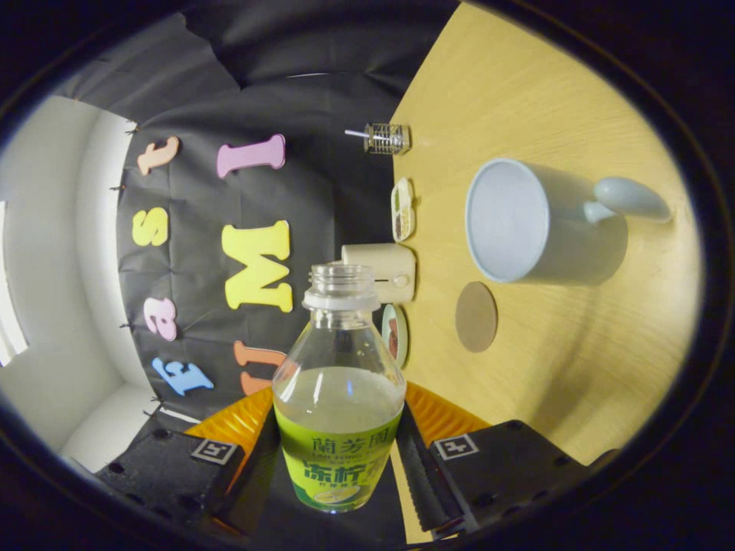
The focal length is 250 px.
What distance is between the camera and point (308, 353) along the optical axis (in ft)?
0.323

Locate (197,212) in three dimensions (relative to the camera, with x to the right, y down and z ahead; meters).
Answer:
(-0.647, -0.290, 0.761)

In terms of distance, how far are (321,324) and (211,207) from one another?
35.91 inches

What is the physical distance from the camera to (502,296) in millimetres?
269

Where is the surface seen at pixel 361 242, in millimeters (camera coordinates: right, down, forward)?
(-17, -121, 794)

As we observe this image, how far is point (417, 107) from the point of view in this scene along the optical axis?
486mm

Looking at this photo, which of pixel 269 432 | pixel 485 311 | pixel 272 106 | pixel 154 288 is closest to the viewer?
pixel 269 432

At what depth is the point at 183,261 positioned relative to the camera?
0.799 meters

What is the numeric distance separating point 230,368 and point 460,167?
45.46 inches

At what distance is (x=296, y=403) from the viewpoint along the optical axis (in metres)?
0.087

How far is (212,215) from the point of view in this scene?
2.517 feet

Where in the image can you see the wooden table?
(553, 366)

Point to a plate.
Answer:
(393, 333)

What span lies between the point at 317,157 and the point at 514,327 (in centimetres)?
78.4

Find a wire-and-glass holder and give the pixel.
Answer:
(386, 138)

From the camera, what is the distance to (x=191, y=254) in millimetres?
796

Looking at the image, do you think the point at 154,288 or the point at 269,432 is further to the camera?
the point at 154,288

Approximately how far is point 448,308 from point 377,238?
0.441 meters

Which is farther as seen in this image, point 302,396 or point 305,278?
point 305,278

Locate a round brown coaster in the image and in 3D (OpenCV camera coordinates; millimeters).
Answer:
(476, 316), at (156, 65, 321)

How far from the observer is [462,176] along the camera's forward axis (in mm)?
354

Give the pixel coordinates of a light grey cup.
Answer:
(534, 222)

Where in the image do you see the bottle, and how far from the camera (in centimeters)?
[339,390], 9.0 centimeters
